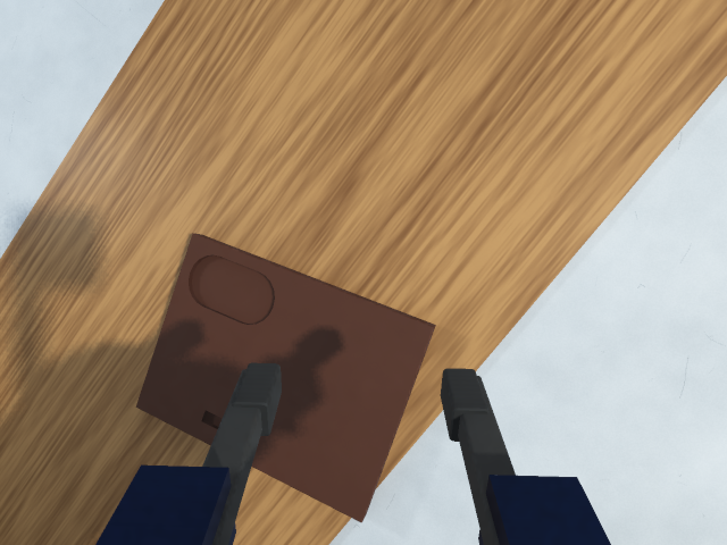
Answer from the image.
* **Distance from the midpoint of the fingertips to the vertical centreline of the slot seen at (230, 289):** 10.7 cm
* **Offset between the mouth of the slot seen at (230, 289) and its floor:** 0.4 cm
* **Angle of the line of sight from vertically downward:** 15 degrees
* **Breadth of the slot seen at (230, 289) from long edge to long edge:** 3.1 cm
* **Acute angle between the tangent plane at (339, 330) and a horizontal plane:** 0 degrees
